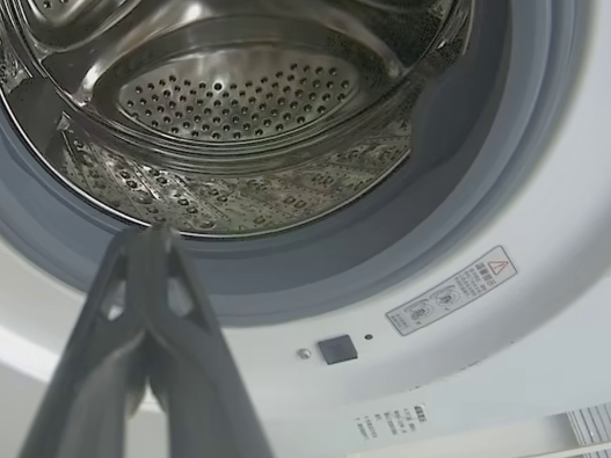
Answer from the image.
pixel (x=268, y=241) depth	44 centimeters.
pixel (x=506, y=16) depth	30 centimeters.
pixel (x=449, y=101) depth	38 centimeters.
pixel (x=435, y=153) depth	39 centimeters.
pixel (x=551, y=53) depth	31 centimeters.
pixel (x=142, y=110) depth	71 centimeters.
